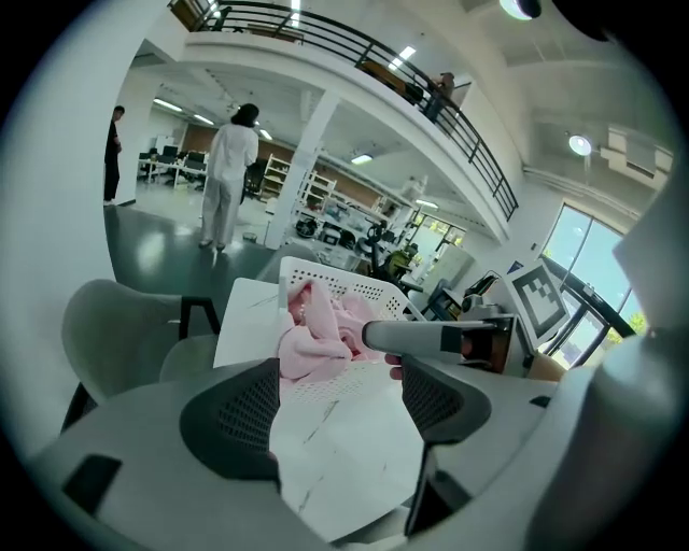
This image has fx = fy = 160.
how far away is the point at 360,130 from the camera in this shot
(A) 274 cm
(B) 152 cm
(A)
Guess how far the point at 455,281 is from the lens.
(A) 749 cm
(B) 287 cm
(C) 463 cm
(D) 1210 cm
(C)
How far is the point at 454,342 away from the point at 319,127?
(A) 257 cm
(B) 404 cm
(A)
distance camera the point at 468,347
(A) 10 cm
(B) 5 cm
(A)
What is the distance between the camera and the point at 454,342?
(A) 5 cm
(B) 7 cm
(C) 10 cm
(C)
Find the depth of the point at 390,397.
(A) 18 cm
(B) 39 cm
(B)
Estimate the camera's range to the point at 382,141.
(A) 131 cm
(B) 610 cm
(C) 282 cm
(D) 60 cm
(C)
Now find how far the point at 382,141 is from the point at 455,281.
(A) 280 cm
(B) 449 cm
(B)
